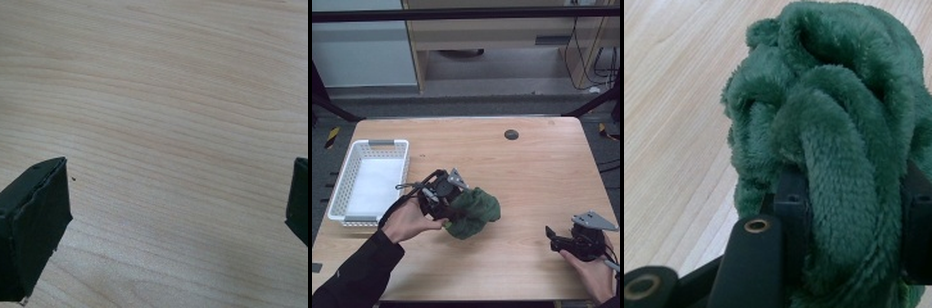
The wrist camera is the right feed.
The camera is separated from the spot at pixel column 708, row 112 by 248 mm.
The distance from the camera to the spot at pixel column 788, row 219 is 73 mm.
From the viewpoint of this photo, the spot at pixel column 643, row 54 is 268 mm away.
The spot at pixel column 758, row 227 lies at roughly 72 mm from the camera.
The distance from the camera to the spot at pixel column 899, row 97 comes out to 78 mm.
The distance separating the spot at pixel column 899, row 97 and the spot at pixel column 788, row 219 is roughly 42 mm.
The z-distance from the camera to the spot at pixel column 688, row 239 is 227 mm.
